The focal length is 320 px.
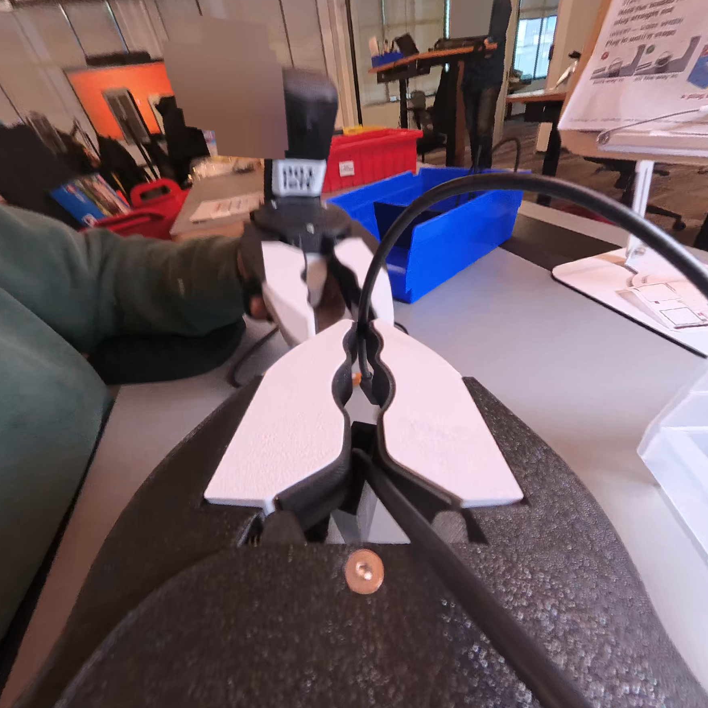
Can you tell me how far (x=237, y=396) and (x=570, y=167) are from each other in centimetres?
486.8

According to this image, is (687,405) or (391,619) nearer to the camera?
(391,619)

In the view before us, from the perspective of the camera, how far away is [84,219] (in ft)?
3.284

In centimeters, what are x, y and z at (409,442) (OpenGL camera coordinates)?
(1.3, -2.0, -7.5)

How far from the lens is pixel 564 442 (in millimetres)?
239

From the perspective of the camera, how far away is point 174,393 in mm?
349

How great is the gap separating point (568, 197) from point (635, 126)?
1.182ft

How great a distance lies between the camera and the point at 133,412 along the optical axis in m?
0.335

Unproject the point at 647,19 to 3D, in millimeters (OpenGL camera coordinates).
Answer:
(271, 311, -281)

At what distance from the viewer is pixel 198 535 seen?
0.196 feet

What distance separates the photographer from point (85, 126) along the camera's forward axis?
16.082 ft

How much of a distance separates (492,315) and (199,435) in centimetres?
36.3

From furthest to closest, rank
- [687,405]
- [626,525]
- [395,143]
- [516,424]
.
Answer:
[395,143] → [626,525] → [687,405] → [516,424]

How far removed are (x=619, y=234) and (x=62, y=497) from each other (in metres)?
0.743

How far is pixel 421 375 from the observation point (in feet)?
0.314

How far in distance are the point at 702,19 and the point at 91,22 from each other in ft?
24.182

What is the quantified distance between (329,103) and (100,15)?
24.096 feet

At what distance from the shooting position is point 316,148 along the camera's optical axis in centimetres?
22.1

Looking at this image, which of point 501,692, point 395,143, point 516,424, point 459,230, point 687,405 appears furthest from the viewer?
point 395,143

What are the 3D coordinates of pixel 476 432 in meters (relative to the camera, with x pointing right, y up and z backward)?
(0.029, -0.018, -0.078)

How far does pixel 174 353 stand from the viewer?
0.373m

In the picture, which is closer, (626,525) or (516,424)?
(516,424)

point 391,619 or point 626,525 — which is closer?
point 391,619
